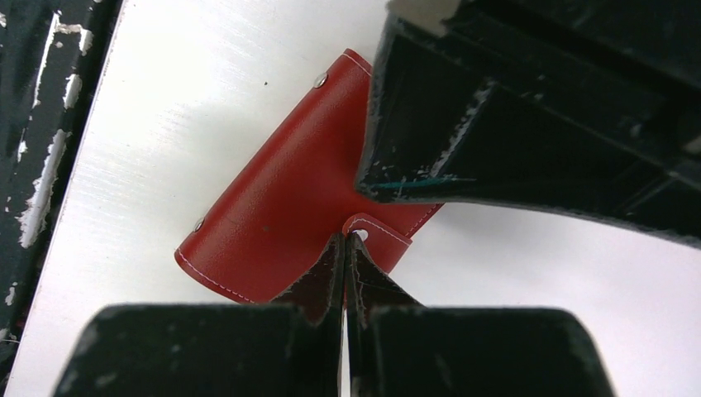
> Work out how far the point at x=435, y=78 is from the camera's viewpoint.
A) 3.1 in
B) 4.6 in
A
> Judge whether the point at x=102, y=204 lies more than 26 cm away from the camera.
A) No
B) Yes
A
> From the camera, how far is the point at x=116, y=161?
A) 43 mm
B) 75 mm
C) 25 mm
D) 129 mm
D
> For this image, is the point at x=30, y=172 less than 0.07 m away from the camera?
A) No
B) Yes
A
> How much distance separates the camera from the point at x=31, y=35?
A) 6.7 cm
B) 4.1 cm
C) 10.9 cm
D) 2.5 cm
C
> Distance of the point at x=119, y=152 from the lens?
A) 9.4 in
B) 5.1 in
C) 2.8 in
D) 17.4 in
B
